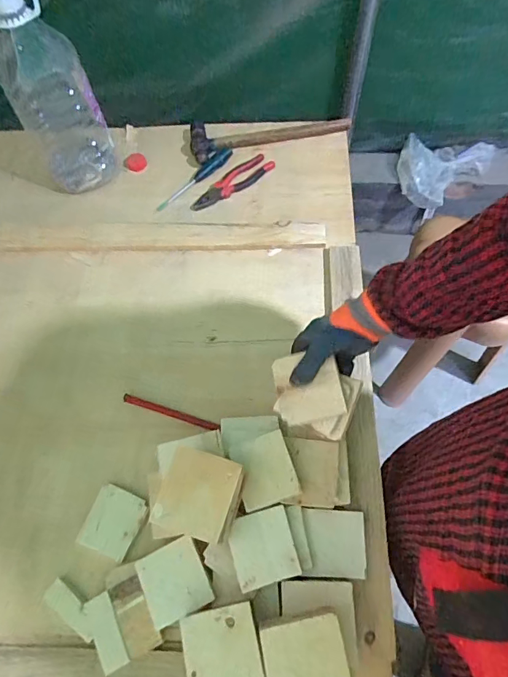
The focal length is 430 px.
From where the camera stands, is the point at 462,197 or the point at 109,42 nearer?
the point at 109,42

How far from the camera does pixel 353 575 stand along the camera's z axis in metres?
0.550

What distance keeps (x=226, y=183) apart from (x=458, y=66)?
2.339ft

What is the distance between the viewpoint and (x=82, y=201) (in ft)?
2.870

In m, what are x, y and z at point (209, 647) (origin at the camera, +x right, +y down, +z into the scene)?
(-0.051, 0.358, 0.485)

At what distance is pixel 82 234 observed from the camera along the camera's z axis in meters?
0.842

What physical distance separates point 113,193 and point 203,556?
69.7 centimetres

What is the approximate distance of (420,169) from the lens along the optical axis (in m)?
1.296

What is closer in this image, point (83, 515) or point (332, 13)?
point (83, 515)

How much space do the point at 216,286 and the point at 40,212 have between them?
39.9 centimetres

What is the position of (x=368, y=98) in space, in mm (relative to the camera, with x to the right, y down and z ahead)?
(314, -654, 1217)

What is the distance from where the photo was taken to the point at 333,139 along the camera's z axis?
2.998 ft

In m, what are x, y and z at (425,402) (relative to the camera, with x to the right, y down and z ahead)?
(0.517, 0.194, 1.297)

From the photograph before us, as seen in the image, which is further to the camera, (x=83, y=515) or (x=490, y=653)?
(x=83, y=515)

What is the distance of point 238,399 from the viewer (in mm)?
702

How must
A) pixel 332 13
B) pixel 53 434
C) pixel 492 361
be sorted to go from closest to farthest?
1. pixel 53 434
2. pixel 332 13
3. pixel 492 361

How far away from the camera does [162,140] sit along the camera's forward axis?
94.4 centimetres

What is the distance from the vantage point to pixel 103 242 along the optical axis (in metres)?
0.840

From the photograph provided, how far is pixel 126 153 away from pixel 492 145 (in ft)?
3.490

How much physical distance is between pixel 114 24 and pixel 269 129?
0.535m

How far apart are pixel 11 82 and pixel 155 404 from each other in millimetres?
599

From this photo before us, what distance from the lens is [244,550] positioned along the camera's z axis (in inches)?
20.93

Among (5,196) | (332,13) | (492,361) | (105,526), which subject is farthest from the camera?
(492,361)
